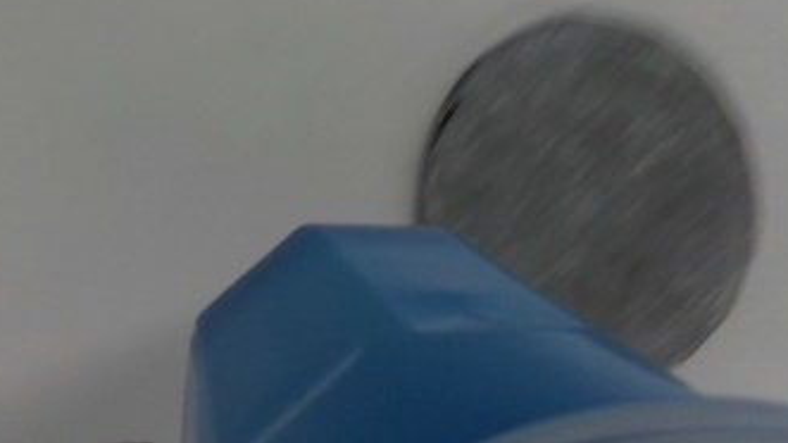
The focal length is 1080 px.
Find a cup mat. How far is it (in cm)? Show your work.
Pixel: (596, 167)
Edge pixels: (459, 79), (750, 256)
Span in the image = sqrt((750 - 459)^2 + (256 - 79)^2) = 341 px
Real span ≈ 9.0 cm
Depth = focal length * real span / span in the image = 1080 * 9.0 / 341 = 28.5 cm
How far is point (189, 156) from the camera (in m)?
0.25
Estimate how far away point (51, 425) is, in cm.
24.2
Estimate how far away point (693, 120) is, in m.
0.27
